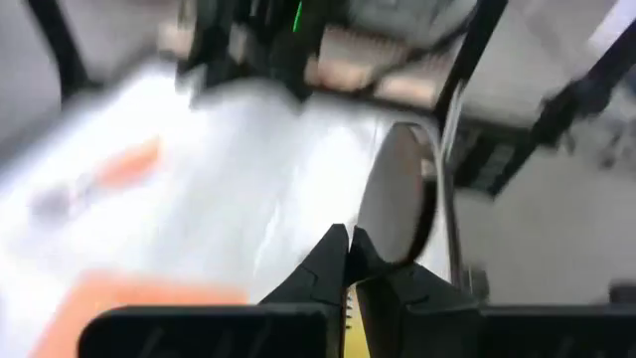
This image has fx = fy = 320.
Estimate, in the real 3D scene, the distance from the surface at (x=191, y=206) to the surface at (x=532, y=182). ~213.3 cm
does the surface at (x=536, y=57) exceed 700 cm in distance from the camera No
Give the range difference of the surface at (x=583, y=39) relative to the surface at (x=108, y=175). ~317.3 cm
